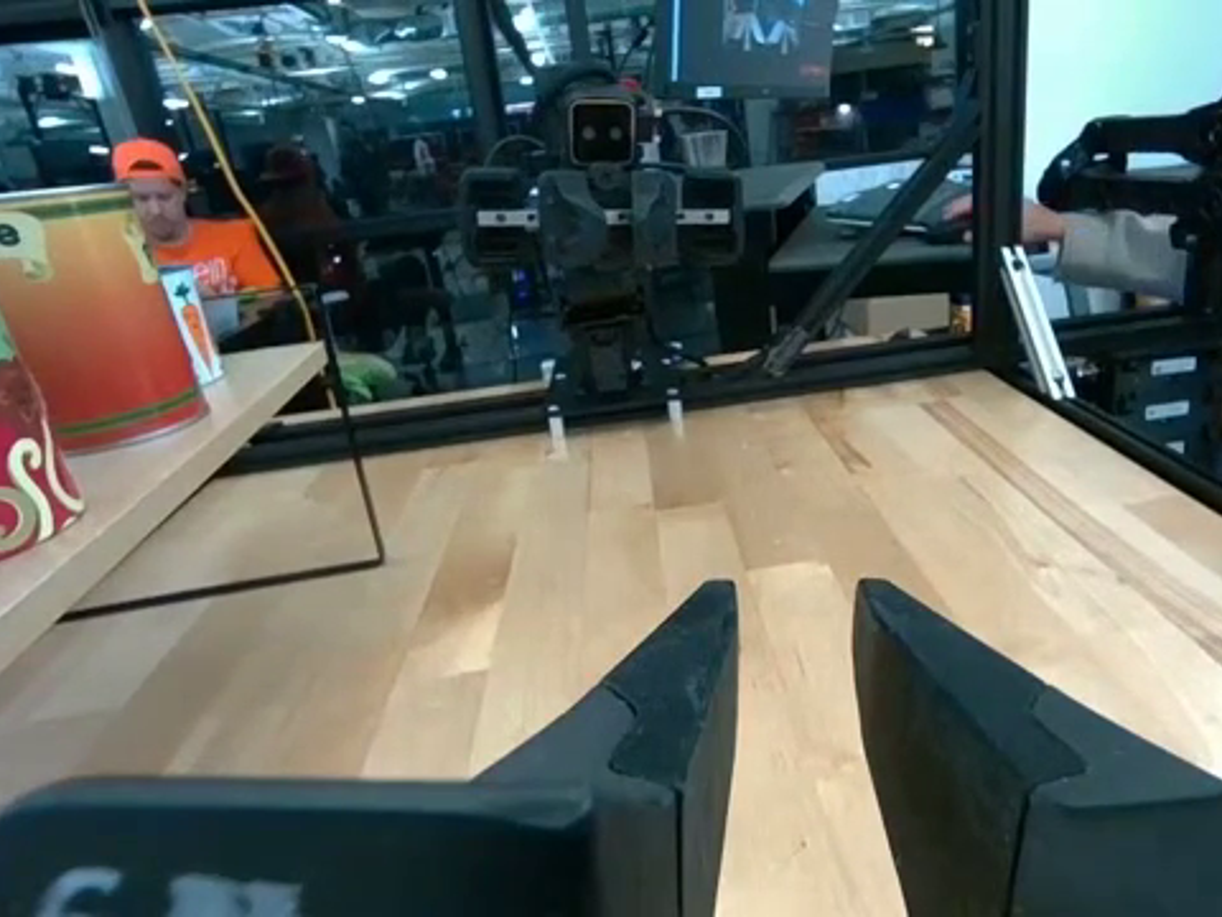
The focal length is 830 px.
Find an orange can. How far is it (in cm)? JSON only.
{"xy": [54, 240], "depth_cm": 30.3}
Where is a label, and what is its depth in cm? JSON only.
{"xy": [1162, 411], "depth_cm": 81.0}
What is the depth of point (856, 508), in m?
0.542
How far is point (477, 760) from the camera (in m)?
0.352
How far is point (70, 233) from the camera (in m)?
0.305
